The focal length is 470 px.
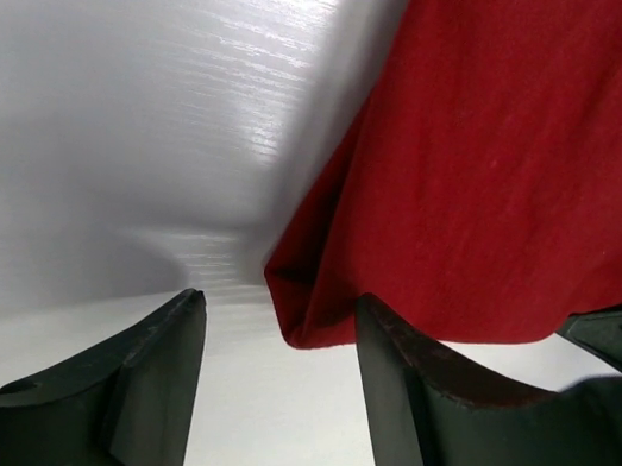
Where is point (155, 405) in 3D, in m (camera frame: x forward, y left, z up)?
(0.098, 0.033, -0.037)

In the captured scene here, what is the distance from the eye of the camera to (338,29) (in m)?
0.129

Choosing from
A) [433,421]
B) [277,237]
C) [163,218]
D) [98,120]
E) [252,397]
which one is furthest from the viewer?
[252,397]

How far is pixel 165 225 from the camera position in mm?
138

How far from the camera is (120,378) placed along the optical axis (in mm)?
81

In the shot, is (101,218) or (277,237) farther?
(277,237)

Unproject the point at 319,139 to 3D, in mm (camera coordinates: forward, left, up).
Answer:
(146, -3, 29)

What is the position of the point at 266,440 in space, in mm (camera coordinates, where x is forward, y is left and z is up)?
(229, 22, -104)

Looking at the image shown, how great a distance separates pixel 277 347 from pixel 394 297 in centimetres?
5.3

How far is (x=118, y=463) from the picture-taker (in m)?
0.077

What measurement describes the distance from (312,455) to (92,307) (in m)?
0.171

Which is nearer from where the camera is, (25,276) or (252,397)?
(25,276)

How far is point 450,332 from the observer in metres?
0.217

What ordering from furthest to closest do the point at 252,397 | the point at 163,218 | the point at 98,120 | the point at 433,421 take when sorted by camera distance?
the point at 252,397 > the point at 163,218 > the point at 98,120 > the point at 433,421

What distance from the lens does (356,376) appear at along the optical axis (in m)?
0.232

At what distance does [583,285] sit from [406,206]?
0.494 feet

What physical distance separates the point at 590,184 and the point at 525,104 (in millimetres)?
65

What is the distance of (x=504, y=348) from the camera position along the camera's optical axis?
0.958 feet

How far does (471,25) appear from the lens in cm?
13.1

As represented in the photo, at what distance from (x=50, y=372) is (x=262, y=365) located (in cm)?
12.0

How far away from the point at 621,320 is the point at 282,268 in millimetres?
227

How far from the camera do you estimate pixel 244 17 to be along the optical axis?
11.7 centimetres

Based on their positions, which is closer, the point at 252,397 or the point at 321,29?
the point at 321,29
